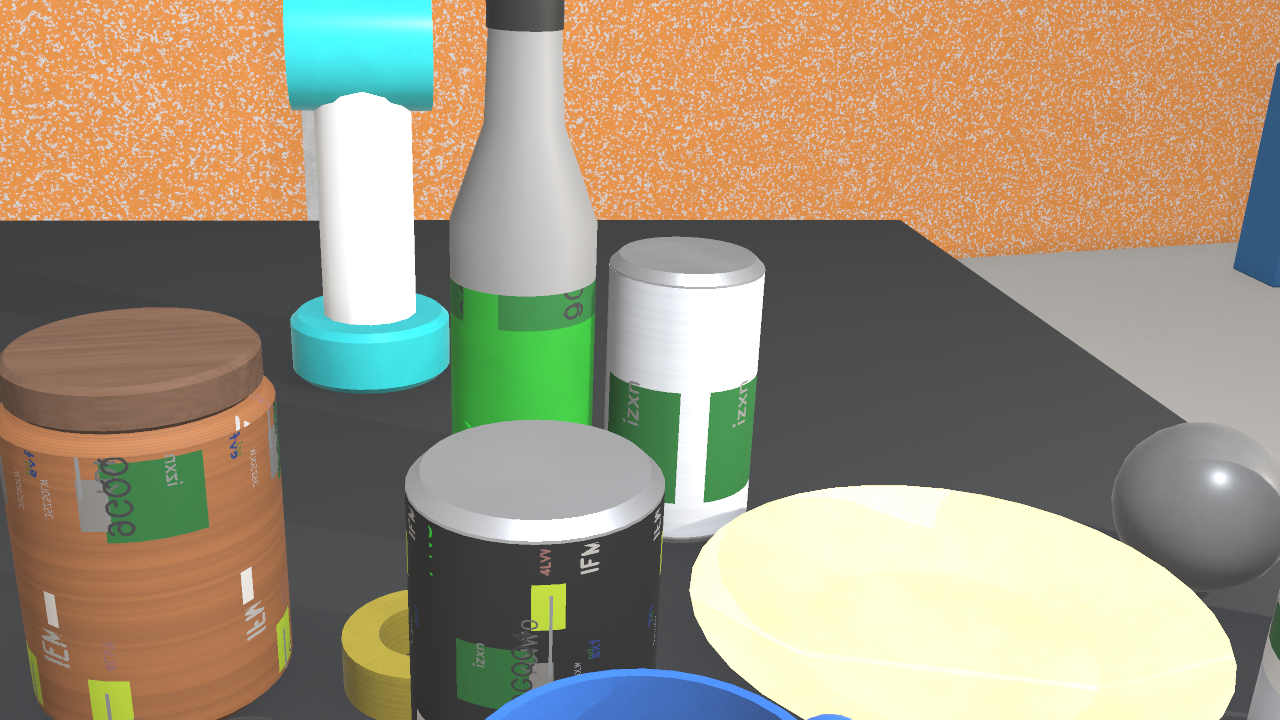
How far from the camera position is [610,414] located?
537 millimetres

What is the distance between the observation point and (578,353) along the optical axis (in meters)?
0.51

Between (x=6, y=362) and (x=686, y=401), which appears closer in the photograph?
(x=6, y=362)

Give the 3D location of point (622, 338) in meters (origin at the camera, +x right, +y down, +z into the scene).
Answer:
(-0.007, -0.009, 0.517)

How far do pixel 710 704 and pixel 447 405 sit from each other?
39.4cm

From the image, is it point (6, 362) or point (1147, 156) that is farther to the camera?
point (1147, 156)

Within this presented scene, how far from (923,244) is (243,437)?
0.75m

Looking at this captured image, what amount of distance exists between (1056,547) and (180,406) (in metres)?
0.35

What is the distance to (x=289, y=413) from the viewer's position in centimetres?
65.5

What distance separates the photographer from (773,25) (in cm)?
306.3

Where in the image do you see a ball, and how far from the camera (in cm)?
(1201, 504), 48.4 cm

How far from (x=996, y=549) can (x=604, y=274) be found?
455mm

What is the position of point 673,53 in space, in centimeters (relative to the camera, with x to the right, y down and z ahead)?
(8.1, -74.2, 300.7)

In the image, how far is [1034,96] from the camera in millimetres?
3371

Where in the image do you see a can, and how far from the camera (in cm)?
[686,371], 50.8 cm

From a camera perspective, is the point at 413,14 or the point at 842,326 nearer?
the point at 413,14

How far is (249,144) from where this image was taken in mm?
2769

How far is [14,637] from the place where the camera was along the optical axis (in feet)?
1.49

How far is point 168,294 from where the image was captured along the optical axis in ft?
2.73
